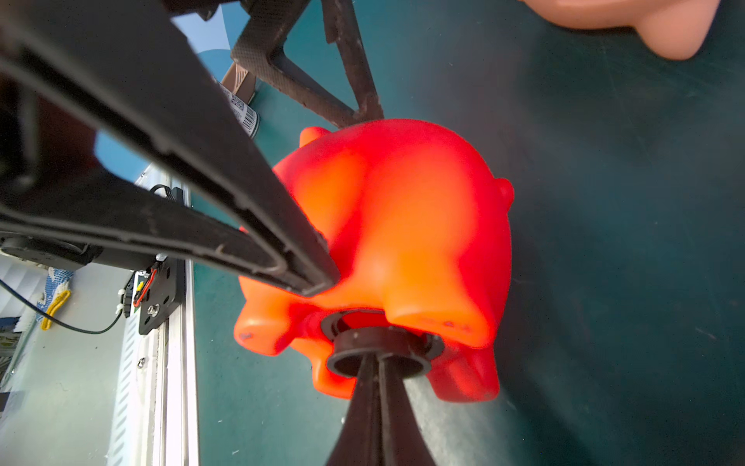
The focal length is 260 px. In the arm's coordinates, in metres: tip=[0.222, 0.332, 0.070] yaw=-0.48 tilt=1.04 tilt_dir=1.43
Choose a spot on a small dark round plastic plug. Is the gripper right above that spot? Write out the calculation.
Small dark round plastic plug: at (407, 363)
Where the gripper would land: (427, 372)
Error right in the picture: about 0.012 m (as if seen from straight overhead; perspective puts the point's pixel left of the landing spot)
Error up in the picture: about 0.003 m
Picture right, in the arm's axes = (cos(yaw), sin(yaw)) = (cos(-0.48), sin(-0.48)) = (0.887, -0.462)
Picture up, in the arm's axes = (-sin(yaw), cos(yaw)) = (0.462, 0.887)
Move = error right * picture right + error up * picture up = 0.012 * (0.887, -0.462) + 0.003 * (0.462, 0.887) = (0.012, -0.003) m
Target = tip + move = (0.222, 0.332) + (0.012, -0.003) = (0.234, 0.329) m
Length of the move = sqrt(0.012^2 + (-0.003)^2) = 0.012 m
Lined up (within 0.02 m)? 0.012 < 0.02, so yes
